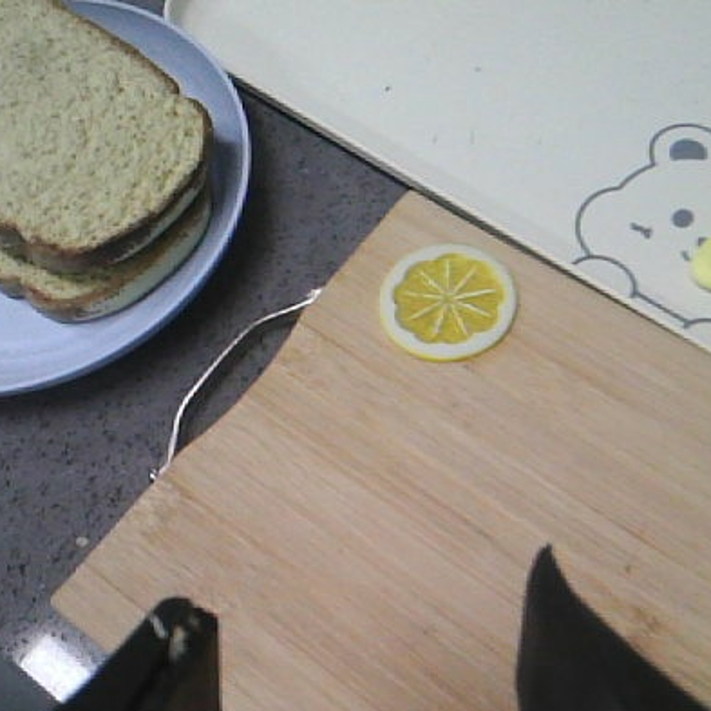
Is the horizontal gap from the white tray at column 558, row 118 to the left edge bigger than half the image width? Yes.
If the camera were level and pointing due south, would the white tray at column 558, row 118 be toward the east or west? West.
